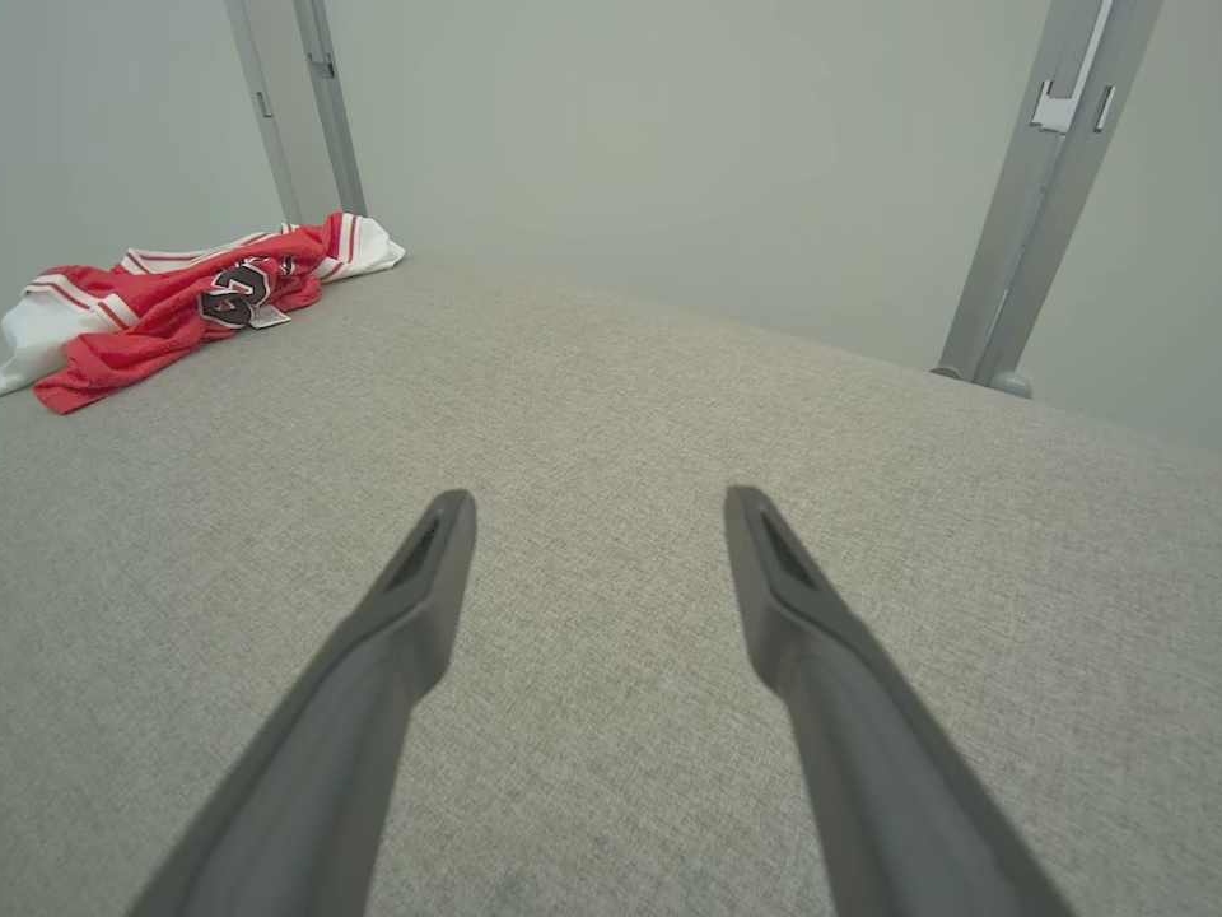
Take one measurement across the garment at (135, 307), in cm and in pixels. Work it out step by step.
Actual span ≈ 27.4 cm
Opposite edges: (3, 364), (356, 215)
Span in the image = √((356 − 3)² + (364 − 215)²) = 383 px
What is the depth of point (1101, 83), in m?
0.45
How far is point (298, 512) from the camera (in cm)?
27.8
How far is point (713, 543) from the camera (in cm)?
24.0
